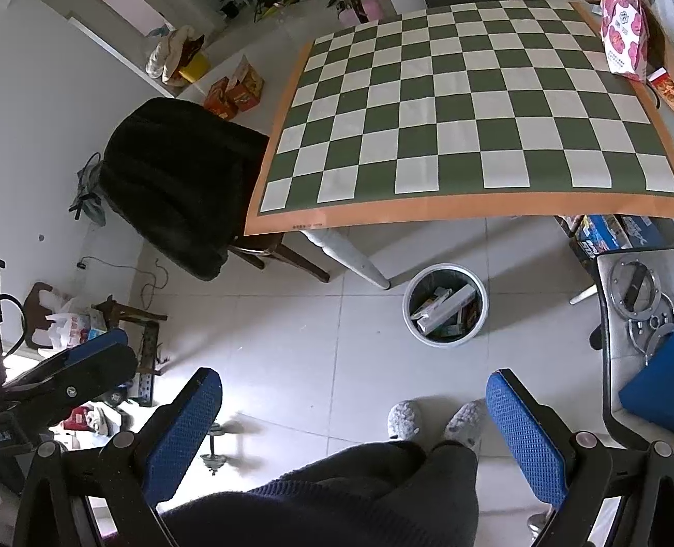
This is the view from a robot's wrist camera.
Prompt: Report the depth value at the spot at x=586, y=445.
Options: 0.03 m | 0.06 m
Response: 0.06 m

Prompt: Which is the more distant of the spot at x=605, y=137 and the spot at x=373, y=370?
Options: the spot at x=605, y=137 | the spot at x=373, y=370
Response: the spot at x=373, y=370

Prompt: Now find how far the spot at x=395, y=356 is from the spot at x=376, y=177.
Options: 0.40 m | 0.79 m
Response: 0.79 m

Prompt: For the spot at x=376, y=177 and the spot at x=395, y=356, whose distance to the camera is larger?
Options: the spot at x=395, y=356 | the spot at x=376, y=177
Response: the spot at x=395, y=356

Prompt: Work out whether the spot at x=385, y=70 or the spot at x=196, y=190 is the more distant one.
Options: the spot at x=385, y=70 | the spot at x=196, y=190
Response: the spot at x=196, y=190

